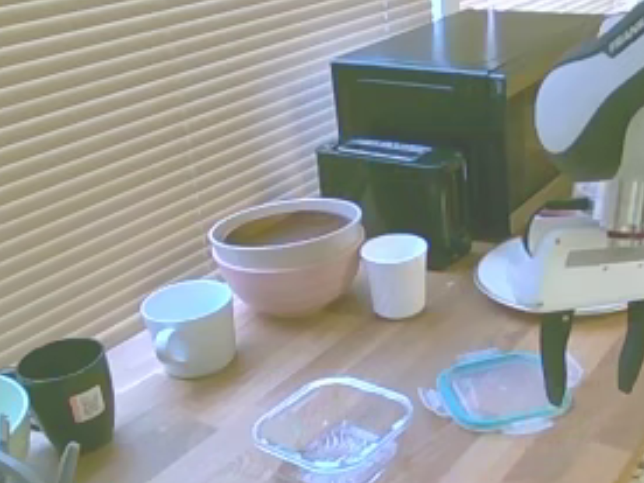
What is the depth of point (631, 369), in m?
0.89
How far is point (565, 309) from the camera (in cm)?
80.3
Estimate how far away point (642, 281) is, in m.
0.85
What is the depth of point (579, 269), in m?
0.80
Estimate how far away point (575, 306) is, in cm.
80.8
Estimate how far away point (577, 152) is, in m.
0.66
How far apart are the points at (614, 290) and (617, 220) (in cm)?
7.4
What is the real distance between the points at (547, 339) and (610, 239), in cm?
10.7
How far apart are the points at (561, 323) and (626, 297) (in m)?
0.07
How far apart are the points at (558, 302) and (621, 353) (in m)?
0.14
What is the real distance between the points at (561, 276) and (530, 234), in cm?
4.6
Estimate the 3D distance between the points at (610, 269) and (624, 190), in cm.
7.8
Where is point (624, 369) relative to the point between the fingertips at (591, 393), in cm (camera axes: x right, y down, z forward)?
3.4, -2.1, 1.7
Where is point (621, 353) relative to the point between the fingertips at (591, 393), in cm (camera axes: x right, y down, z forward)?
3.2, -3.7, 1.8
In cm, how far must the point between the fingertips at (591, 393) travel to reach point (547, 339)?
8.3
